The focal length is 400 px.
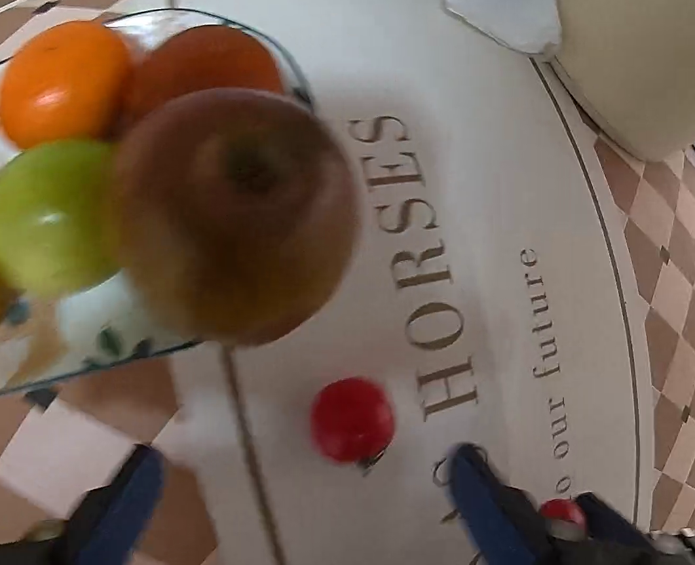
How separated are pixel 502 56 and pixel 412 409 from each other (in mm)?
225

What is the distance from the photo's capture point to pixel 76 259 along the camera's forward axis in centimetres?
9.8

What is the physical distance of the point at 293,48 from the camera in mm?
183

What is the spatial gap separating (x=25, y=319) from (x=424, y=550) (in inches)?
7.89

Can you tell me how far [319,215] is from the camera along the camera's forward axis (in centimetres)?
8.1

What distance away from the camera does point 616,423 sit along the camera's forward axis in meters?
0.192

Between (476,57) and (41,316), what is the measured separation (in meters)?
0.268

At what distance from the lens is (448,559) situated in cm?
15.3

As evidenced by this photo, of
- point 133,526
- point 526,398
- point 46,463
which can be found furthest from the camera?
point 526,398

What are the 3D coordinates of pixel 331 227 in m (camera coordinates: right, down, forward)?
(-0.003, -0.012, 0.084)

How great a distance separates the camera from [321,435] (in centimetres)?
13.3

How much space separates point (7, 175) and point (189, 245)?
82mm

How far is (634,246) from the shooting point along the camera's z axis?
0.220 m

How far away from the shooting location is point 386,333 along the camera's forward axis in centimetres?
16.5

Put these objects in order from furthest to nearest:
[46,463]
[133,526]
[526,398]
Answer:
1. [526,398]
2. [46,463]
3. [133,526]

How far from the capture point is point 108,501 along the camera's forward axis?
2.57 inches

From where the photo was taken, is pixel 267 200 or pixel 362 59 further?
pixel 362 59

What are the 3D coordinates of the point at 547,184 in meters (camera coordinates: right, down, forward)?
(0.115, -0.058, 0.206)

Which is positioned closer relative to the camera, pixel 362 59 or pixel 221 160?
pixel 221 160

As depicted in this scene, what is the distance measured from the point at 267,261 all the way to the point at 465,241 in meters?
0.130

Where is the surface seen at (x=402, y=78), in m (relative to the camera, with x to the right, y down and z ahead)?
(0.031, -0.109, 0.195)

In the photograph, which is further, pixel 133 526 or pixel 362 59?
pixel 362 59

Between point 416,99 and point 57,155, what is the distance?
167mm
